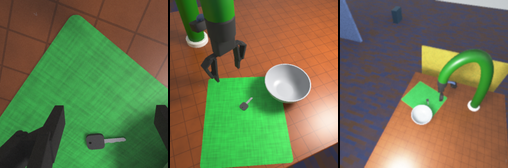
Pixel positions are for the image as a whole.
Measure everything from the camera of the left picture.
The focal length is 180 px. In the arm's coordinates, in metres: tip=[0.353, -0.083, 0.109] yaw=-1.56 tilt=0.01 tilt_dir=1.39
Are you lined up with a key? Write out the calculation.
Key: pixel (100, 141)
Where the gripper would land: (106, 80)
Gap right in the picture ≈ -0.006 m
Gap up in the picture ≈ -0.091 m
Picture right, in the arm's axes = (cos(yaw), sin(yaw)) = (cos(-1.56), sin(-1.56)) = (0.011, -1.000)
Picture up, in the arm's axes = (-sin(yaw), cos(yaw)) = (1.000, 0.011)
Move = gap right × picture right + gap up × picture up = -0.006 × (0.011, -1.000) + (-0.091) × (1.000, 0.011) = (-0.091, 0.005) m
New position = tip + move = (0.353, -0.083) + (-0.091, 0.005) = (0.262, -0.078) m
Distance to move = √((-0.091)² + 0.005²) = 0.091 m
Lined up (within 0.02 m)? 0.091 ≥ 0.02, so no
